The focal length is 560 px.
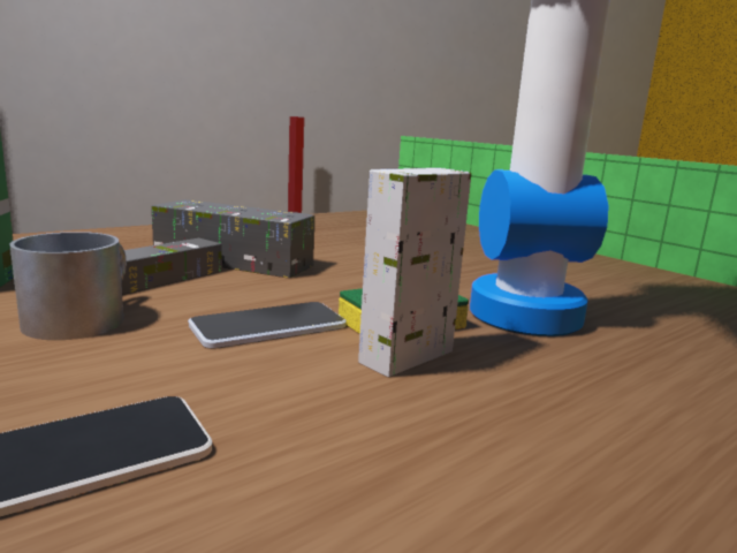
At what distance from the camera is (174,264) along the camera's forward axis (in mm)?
664

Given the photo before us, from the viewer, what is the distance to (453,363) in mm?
492

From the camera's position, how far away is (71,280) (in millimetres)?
480

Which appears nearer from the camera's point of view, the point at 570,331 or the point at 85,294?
the point at 85,294

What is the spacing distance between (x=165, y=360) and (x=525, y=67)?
17.13 inches

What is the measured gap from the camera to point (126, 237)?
881 millimetres

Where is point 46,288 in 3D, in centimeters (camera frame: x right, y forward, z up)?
(-27.5, 47.5, -1.0)

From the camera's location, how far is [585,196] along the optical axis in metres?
0.555

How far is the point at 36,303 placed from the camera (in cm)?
48.0

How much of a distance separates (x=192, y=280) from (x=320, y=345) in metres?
0.248

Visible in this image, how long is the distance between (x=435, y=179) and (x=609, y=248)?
0.632 m

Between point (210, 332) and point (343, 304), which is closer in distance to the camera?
point (210, 332)

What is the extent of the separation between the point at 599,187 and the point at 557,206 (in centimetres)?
5.3

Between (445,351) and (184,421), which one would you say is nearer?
(184,421)

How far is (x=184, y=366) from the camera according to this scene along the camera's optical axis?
454 mm

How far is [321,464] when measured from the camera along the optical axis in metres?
0.337

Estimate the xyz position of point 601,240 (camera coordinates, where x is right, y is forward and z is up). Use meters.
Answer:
(0.236, 0.562, 0.037)
